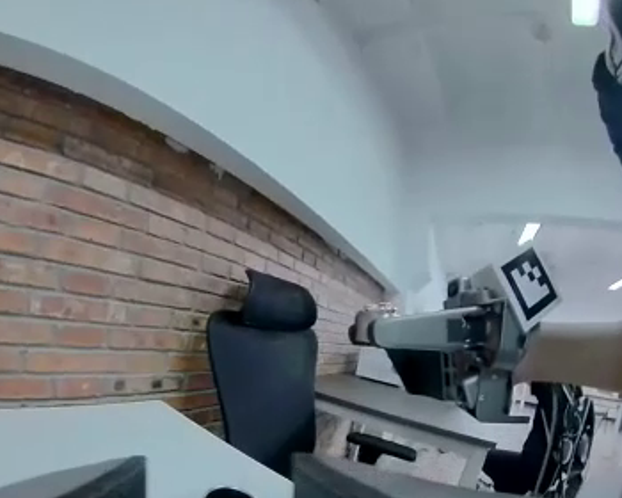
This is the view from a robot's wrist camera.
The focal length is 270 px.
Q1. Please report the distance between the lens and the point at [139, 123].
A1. Close to 60.0 cm.

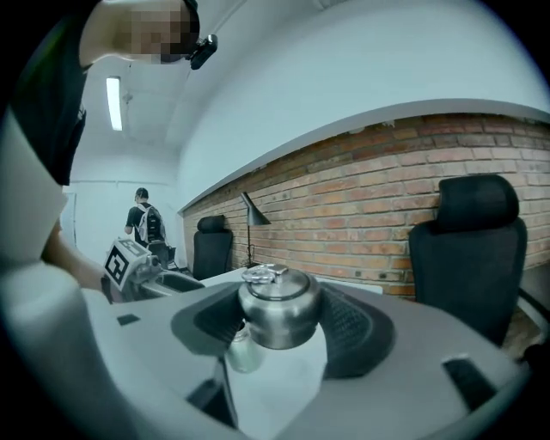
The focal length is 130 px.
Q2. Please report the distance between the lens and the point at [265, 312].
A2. Close to 7.0 cm.

